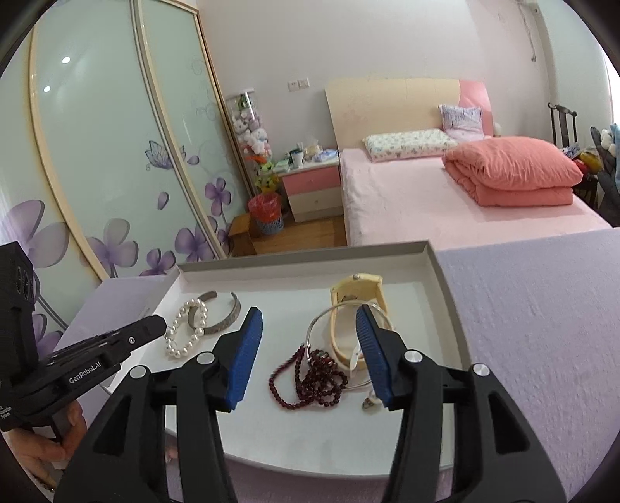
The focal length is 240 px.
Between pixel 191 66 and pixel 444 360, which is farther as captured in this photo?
pixel 191 66

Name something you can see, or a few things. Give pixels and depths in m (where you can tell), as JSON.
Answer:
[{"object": "white tray", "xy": [310, 256], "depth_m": 0.264}, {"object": "dark red bead bracelet", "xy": [314, 381]}, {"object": "yellow watch", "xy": [359, 288], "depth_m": 0.200}, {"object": "thin bangle", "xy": [316, 327]}]

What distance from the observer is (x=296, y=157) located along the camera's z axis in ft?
5.855

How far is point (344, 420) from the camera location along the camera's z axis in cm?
13.7

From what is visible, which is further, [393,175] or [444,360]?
[393,175]

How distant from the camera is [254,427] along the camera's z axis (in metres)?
0.143

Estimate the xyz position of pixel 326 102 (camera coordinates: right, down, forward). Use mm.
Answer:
(145, -1237, 1708)

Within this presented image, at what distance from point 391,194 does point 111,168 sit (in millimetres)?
1345

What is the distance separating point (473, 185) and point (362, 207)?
56.7 centimetres

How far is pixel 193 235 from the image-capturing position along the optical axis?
1.374 metres

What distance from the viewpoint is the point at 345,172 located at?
1.485m

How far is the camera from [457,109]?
4.668ft

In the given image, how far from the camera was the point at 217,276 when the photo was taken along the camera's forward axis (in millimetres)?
297

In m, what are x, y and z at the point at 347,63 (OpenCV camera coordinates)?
(0.307, -1.538, 1.486)

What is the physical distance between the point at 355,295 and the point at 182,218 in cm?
136.6

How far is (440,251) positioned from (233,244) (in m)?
1.698

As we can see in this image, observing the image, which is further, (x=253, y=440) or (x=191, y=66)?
(x=191, y=66)

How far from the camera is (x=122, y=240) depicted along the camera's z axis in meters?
0.831
